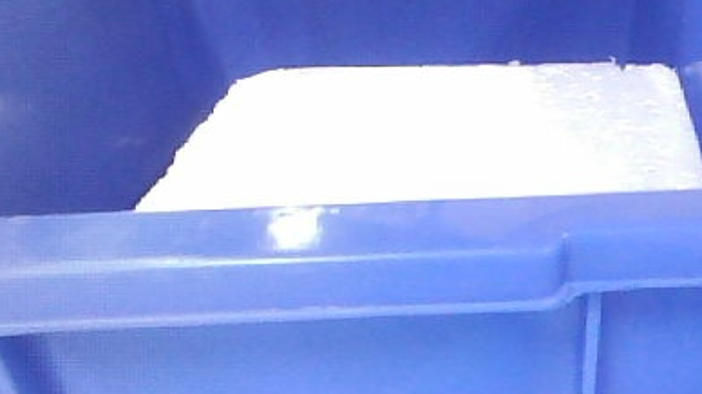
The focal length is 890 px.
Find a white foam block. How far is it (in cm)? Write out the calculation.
Position in the image: (429, 131)
Edges: (186, 141), (690, 121)
Apparent span = √((690 - 186)² + (141 - 121)²) = 504 px
Actual span ≈ 24.5 cm
Depth = focal length · actual span / apparent span = 890 · 24.5 / 504 = 43.3 cm
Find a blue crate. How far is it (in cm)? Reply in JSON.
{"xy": [411, 306], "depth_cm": 17.7}
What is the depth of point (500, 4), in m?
0.600
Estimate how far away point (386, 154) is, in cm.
41.3
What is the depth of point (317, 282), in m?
0.174
